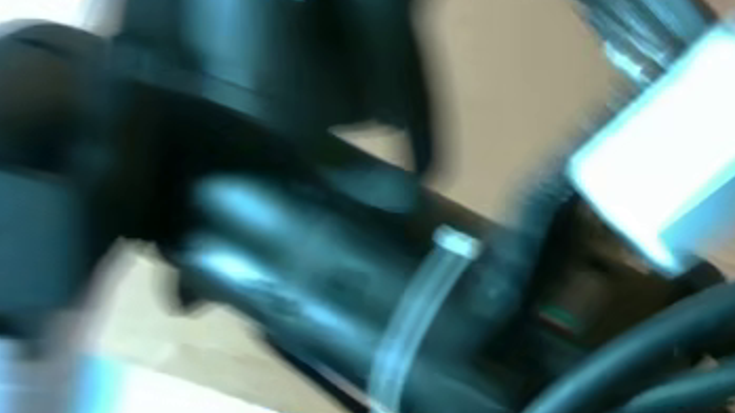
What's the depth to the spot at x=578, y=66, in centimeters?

Estimated at 92.7 cm.

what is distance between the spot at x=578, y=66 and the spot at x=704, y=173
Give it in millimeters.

Approximately 867 mm.

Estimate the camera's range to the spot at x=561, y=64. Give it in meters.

About 0.925 m.

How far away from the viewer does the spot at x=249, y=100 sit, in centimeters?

I'd estimate 16.0 cm.

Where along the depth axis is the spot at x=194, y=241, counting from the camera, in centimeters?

The spot at x=194, y=241 sits about 18.2 cm away.

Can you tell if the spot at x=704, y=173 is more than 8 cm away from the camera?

Yes.

